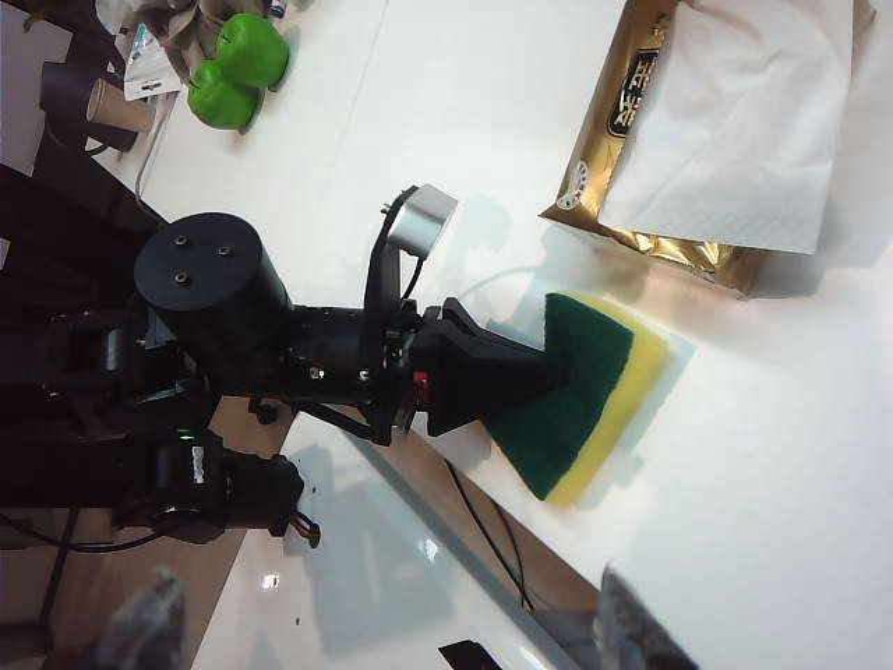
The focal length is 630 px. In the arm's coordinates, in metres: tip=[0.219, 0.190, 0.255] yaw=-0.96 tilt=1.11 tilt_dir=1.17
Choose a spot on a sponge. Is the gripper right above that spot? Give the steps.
Sponge: pixel (595, 392)
Going straight down, the gripper lands at: (873, 563)
Offset right in the picture ≈ -0.103 m
Offset up in the picture ≈ 0.077 m
Picture right, in the arm's axes = (cos(yaw), sin(yaw)) = (cos(-0.96), sin(-0.96)) = (0.574, -0.819)
Picture up, in the arm's axes = (-sin(yaw), cos(yaw)) = (0.819, 0.574)
Move = offset right * picture right + offset up * picture up = -0.103 * (0.574, -0.819) + 0.077 * (0.819, 0.574) = (0.004, 0.129) m
New position = tip + move = (0.219, 0.190) + (0.004, 0.129) = (0.223, 0.319) m
Length of the move = sqrt(0.004^2 + 0.129^2) = 0.129 m
Lined up (within 0.02 m)? 0.129 >= 0.02, so no
